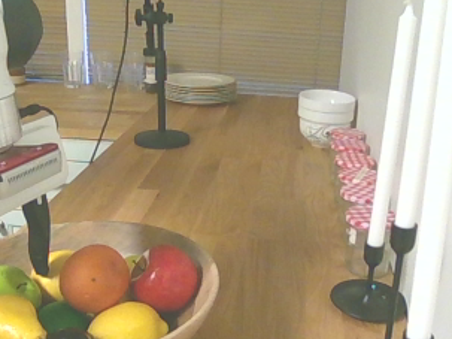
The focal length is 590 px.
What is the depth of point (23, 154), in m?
0.61
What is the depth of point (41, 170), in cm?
63.6
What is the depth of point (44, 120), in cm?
64.9
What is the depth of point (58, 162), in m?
0.66
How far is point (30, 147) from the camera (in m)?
0.62
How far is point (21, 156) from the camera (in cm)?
61.4
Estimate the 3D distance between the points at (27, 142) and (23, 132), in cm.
1.2
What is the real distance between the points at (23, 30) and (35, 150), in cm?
13.0
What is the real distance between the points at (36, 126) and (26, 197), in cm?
7.7
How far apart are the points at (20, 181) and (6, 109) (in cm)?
9.1
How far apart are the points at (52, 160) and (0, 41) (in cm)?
15.4
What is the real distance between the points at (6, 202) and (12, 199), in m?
0.008
